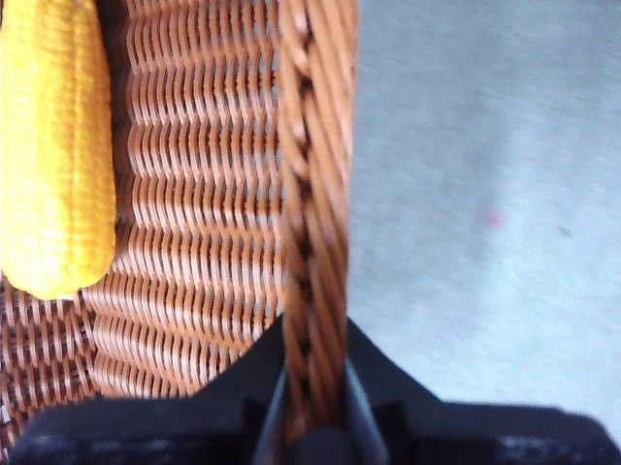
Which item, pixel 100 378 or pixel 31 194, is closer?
pixel 31 194

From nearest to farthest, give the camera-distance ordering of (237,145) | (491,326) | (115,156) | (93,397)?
(237,145)
(115,156)
(93,397)
(491,326)

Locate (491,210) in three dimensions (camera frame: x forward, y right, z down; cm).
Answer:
(24.3, 9.6, -1.1)

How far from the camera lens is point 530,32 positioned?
0.22 meters

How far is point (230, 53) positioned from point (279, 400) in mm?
137

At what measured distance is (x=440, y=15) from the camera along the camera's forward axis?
0.756ft

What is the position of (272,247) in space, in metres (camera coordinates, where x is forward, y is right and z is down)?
(0.168, -0.018, 0.006)

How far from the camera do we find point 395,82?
0.787 ft

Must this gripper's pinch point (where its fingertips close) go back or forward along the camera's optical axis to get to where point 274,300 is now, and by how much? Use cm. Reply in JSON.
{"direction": "forward", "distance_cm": 3.5}

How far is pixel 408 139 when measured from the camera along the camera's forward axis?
0.799 feet

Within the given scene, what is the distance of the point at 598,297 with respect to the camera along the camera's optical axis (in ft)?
0.79

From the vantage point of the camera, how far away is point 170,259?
192 millimetres

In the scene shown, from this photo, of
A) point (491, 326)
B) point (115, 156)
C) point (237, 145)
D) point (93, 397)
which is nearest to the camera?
point (237, 145)

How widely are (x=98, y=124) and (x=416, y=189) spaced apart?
0.535 feet

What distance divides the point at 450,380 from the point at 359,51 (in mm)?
198

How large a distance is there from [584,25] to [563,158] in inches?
2.61

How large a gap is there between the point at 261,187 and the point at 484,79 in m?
0.14

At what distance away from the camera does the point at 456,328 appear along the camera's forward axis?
0.26m

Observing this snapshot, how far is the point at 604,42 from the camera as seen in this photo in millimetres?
219

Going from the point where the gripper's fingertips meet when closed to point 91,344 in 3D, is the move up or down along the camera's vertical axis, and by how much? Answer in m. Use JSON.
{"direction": "down", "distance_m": 0.032}

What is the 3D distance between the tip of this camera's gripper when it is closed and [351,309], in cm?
13.7

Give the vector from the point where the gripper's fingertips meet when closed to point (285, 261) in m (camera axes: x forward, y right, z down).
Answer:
(-0.042, -0.007, -0.020)

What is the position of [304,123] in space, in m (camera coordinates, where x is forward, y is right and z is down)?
(0.087, -0.003, -0.021)

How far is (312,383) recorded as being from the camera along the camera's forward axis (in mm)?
93

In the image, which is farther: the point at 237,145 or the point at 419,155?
the point at 419,155

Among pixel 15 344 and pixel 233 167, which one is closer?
pixel 233 167

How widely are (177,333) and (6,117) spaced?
4.43 inches
